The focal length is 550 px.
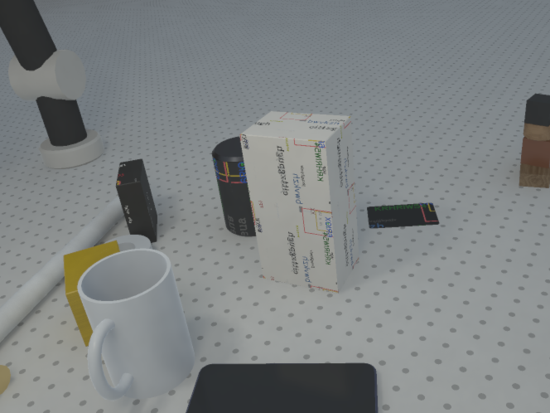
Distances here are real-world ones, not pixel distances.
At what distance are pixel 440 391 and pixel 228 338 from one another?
7.99 inches

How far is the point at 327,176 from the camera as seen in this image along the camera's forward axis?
1.648ft

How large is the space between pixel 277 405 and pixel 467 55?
43.28 inches

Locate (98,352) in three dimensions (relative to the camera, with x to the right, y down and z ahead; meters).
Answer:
(-0.132, 0.110, 0.418)

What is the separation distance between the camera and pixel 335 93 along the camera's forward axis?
115.4cm

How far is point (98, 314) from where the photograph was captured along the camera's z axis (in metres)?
0.438

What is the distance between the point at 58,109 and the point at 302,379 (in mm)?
681

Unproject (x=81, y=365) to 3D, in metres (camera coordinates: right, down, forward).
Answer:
(-0.183, 0.150, 0.526)

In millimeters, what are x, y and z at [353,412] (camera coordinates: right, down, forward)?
(62, 162, 426)

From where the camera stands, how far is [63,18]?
8.455 ft

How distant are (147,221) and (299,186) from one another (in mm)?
252

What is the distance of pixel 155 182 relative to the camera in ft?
2.844

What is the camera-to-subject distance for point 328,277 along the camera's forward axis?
563 mm

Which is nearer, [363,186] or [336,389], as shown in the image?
[336,389]

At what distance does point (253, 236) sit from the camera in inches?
27.14

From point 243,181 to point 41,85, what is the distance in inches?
17.78

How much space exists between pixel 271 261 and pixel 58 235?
1.099 ft

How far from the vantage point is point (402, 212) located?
69.3cm

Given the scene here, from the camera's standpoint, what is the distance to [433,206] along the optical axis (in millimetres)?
696
